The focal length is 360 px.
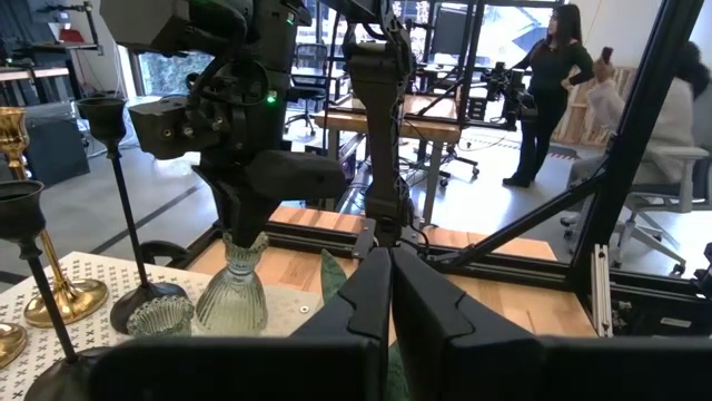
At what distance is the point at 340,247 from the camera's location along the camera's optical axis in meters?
0.76

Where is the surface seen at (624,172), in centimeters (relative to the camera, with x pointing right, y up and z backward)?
(41.9, 4.9, -56.2)

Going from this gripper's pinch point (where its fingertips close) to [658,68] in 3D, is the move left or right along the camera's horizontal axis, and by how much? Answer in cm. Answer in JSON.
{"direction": "right", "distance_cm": 40.1}

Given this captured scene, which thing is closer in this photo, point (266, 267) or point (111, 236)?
point (266, 267)

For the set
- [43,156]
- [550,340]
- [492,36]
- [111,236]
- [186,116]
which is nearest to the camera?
[550,340]

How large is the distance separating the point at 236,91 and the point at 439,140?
179.7cm

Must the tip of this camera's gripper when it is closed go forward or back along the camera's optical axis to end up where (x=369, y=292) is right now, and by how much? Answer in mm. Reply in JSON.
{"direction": "back", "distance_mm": 34}

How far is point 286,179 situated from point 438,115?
2027 mm

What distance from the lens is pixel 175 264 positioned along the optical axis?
638 millimetres

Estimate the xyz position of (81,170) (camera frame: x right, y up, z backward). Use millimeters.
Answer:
(-2505, 293, -3221)

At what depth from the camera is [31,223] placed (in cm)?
21.4

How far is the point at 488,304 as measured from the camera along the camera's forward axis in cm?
64.5

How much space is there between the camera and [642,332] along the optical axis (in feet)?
2.28

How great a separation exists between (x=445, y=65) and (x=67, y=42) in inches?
147.37

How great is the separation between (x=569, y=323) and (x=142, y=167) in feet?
12.48

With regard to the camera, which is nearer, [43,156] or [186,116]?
[186,116]

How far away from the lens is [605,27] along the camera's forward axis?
404.3 centimetres

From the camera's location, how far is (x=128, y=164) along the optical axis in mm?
3529

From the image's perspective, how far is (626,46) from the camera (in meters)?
4.03

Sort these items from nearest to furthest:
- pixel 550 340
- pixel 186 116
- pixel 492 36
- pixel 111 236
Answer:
pixel 550 340 < pixel 186 116 < pixel 111 236 < pixel 492 36

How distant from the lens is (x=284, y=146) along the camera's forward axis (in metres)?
0.31

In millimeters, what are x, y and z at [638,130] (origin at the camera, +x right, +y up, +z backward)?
(415, 108, -529)

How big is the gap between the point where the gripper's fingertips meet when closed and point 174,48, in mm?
209

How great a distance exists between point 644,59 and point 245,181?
566 mm

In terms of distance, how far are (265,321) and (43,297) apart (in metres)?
0.18

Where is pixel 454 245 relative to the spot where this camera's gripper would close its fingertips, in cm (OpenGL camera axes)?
(19.9, -7.3, -67.7)
